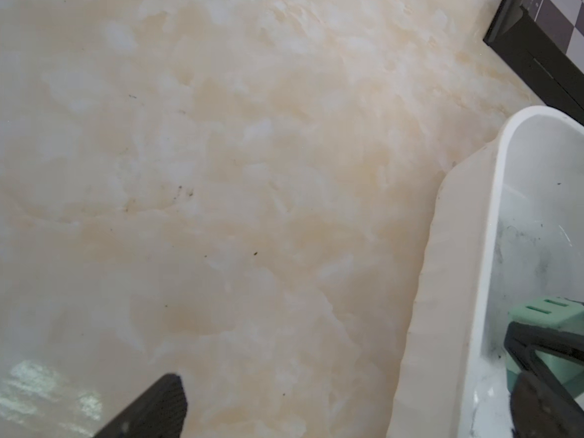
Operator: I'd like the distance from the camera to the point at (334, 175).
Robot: 7.5 inches
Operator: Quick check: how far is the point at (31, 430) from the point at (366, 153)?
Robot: 7.3 inches
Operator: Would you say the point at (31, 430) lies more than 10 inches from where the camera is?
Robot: no
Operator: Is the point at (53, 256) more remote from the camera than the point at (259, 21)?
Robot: no
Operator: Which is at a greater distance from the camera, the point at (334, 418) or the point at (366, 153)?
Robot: the point at (366, 153)
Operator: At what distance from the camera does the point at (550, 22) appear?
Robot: 8.7 inches
